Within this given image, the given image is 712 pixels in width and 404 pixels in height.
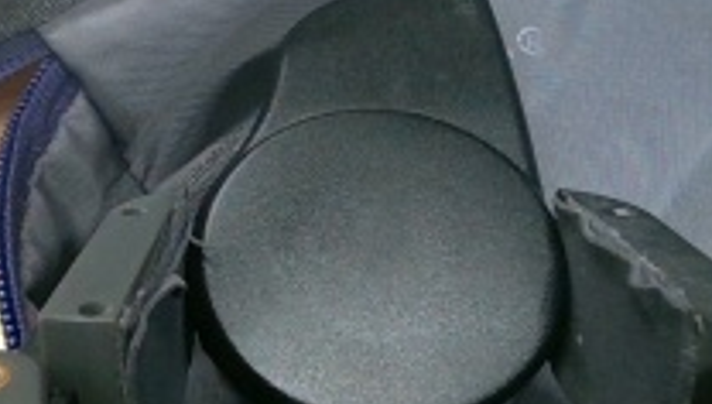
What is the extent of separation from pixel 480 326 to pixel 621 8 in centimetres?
9.1

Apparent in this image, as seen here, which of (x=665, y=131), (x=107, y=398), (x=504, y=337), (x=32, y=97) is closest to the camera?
(x=107, y=398)

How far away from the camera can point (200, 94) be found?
0.130 m

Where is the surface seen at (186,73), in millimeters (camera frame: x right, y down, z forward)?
(-29, -22, 127)

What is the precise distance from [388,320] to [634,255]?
2.8cm

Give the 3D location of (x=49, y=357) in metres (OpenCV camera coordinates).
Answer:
(-0.030, 0.015, 0.070)

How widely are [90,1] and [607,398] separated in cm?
9.2

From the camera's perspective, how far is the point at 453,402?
0.277ft

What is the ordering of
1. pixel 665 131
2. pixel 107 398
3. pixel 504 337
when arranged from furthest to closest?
pixel 665 131, pixel 504 337, pixel 107 398

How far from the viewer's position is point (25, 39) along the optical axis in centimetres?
11.1

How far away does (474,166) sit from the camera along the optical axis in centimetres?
10.0

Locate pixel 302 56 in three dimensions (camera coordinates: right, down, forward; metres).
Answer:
(-0.009, -0.023, 0.117)

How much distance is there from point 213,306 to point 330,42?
0.050 metres

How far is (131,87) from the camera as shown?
0.398ft

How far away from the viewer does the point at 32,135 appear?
0.110m

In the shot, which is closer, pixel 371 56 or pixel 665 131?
pixel 371 56

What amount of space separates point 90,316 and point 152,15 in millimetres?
63

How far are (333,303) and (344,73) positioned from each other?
4.1 cm

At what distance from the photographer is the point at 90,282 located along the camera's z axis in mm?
76

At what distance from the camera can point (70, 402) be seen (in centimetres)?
6.8

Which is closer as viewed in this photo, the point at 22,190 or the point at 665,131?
the point at 22,190

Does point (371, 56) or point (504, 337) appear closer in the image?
point (504, 337)

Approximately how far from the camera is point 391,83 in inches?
4.49
